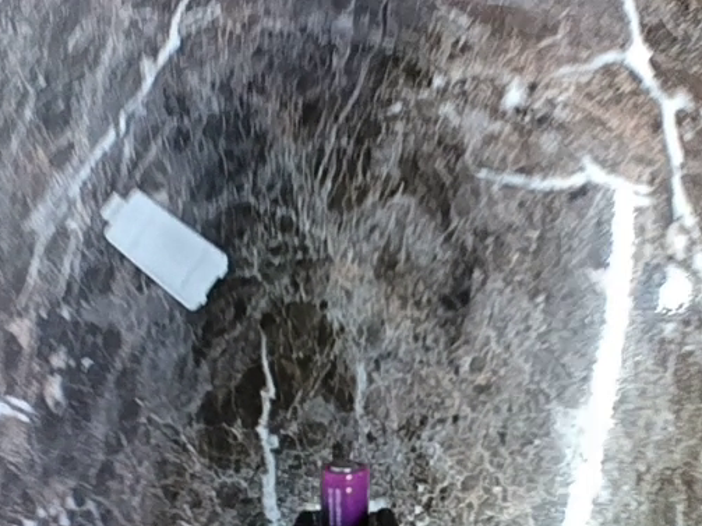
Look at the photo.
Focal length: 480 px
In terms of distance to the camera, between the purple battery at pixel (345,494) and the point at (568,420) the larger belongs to the point at (568,420).
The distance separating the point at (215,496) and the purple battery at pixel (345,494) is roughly 91 mm.
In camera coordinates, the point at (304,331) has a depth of 164 mm.
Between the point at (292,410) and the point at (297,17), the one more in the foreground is the point at (292,410).
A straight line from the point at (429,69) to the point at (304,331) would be 115 mm long.
